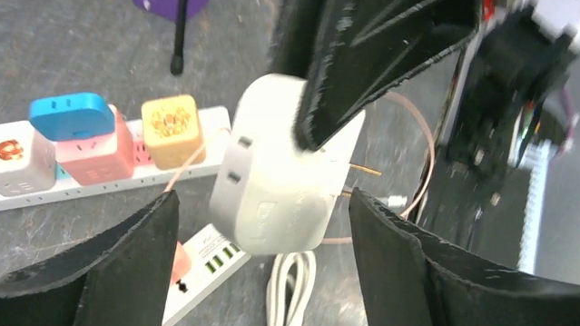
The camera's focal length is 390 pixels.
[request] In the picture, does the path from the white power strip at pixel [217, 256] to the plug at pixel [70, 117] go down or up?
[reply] Up.
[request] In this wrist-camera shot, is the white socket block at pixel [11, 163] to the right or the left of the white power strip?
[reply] Left.
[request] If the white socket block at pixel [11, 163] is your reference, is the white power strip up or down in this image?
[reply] Down.
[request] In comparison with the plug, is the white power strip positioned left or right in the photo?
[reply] Right.
